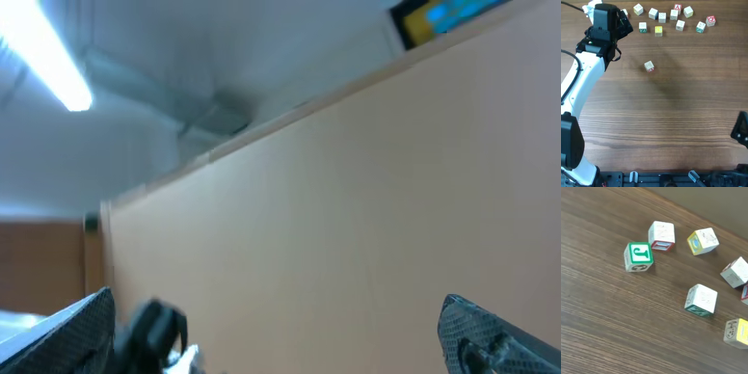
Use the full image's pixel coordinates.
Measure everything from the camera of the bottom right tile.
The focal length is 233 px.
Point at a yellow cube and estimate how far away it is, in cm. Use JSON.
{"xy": [741, 332], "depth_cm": 30.0}
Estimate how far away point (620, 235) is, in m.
0.336
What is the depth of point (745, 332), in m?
0.302
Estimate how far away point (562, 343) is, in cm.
25.9
